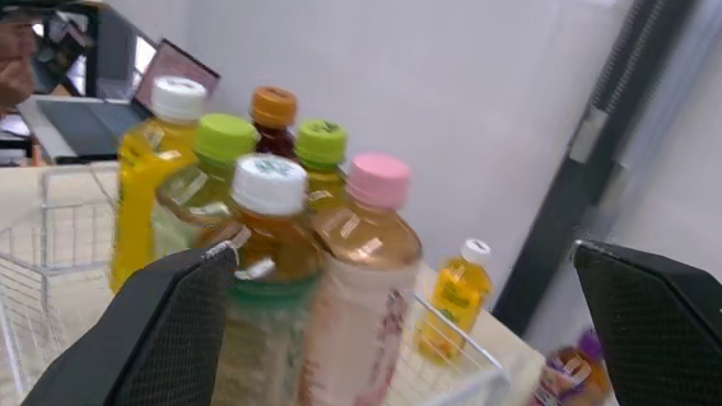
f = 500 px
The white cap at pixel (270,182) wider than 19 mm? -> yes
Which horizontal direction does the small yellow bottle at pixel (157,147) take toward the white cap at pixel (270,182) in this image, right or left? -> right
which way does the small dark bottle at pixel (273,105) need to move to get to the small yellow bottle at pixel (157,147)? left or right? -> left
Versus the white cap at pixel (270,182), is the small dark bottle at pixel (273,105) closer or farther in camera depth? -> farther
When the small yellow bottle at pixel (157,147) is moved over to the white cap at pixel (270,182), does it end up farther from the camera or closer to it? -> closer
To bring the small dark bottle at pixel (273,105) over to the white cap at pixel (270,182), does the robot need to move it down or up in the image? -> down
